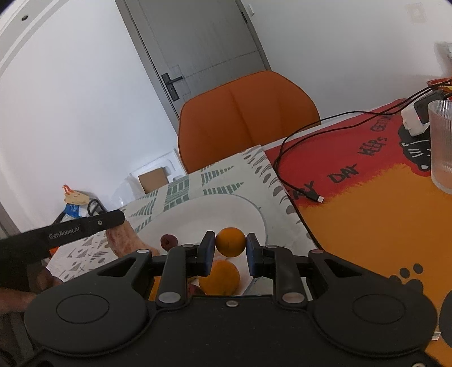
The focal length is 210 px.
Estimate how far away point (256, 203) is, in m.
0.292
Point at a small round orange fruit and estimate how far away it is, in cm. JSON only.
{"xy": [229, 240], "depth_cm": 12.2}
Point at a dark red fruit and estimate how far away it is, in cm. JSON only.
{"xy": [165, 241], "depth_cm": 26.4}
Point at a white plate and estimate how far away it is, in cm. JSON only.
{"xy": [187, 221], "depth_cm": 28.8}
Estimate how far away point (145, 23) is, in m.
1.136
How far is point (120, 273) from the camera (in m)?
0.073
